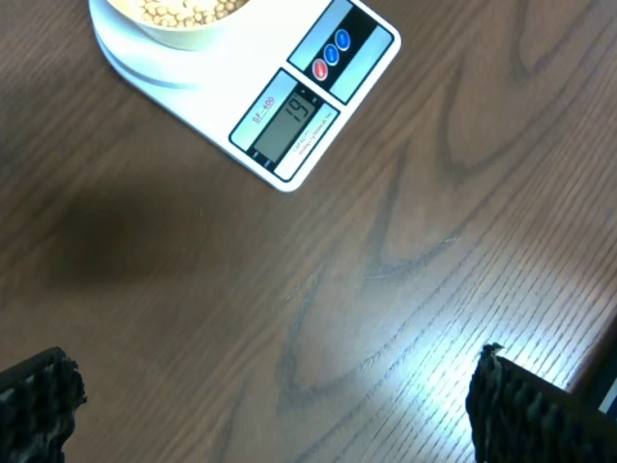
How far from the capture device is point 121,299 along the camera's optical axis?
301 mm

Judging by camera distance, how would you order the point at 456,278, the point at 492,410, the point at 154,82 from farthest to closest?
the point at 456,278 > the point at 154,82 > the point at 492,410

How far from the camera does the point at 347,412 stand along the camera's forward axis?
0.992 ft

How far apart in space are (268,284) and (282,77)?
15.3 cm

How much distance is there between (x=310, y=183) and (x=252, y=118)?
2.52 inches

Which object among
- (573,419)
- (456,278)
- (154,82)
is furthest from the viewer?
(456,278)

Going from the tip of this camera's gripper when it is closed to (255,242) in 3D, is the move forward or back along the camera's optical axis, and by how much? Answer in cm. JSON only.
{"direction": "forward", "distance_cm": 21.7}

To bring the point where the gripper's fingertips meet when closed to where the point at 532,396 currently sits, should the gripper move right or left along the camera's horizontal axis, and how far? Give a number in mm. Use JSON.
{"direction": "right", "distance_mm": 50}

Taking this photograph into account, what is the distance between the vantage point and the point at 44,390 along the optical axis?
8.2cm

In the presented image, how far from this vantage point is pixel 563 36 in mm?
346

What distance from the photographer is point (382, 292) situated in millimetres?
314

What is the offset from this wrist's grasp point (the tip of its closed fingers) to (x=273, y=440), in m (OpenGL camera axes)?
(-0.018, -0.116, -0.202)

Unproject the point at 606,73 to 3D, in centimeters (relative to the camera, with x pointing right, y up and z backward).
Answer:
(23.4, 12.4, -34.5)

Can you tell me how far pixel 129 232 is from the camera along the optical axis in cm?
30.7

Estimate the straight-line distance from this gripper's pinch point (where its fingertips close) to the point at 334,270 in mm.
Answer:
220

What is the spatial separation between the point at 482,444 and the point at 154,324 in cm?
25.5

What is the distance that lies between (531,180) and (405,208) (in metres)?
0.100

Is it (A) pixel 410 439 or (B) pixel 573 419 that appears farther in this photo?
(A) pixel 410 439

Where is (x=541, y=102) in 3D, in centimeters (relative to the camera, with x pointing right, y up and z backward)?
(18.1, 10.1, -33.9)

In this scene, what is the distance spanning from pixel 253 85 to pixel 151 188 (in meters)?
0.109

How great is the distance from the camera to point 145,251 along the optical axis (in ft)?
1.003

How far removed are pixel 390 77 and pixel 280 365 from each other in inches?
9.29

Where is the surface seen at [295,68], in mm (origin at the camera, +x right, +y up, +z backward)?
(-11, 120, -308)

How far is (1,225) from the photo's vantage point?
0.301 m

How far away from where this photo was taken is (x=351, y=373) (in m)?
0.306

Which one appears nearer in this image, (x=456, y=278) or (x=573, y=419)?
(x=573, y=419)
